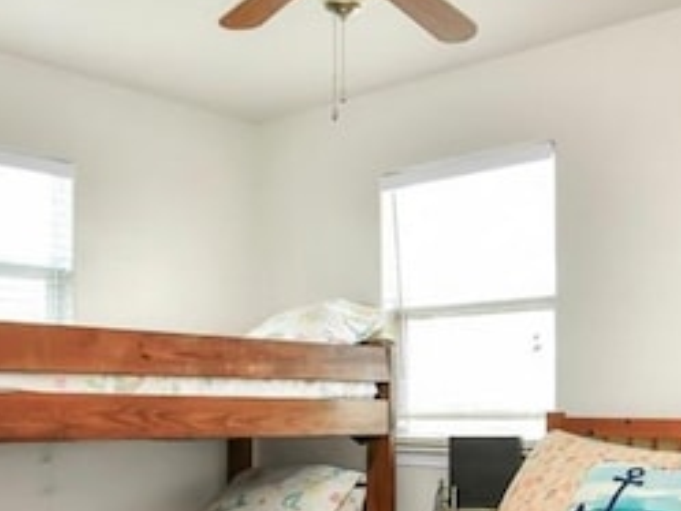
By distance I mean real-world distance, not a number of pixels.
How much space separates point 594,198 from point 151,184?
195cm

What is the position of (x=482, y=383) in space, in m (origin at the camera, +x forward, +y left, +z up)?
(3.70, -0.56, -0.51)

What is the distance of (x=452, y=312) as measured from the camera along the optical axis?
3.83m

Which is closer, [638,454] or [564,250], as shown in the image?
[638,454]

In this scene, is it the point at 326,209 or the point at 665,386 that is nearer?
the point at 665,386

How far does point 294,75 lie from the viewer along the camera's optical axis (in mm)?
4036

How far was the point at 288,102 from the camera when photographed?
441cm

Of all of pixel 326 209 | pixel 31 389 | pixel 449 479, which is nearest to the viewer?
pixel 31 389

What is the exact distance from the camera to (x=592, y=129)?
3.45 meters

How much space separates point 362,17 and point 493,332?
1.25m

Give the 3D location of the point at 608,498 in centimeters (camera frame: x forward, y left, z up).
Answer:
(259, -76, -69)

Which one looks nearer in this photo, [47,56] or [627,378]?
[627,378]

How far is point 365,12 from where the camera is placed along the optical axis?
3.37 meters

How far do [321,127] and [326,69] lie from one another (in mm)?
510

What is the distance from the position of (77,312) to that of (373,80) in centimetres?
153

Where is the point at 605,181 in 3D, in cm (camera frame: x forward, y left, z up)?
(338, -95, 26)

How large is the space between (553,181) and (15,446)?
225cm

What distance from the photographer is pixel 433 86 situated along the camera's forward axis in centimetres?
401

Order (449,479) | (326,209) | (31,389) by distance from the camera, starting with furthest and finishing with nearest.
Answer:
(326,209)
(449,479)
(31,389)

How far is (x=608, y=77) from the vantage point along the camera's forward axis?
3423mm

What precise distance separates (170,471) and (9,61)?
174 cm

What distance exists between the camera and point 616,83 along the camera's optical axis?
3398 millimetres

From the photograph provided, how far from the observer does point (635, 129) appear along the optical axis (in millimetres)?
3325
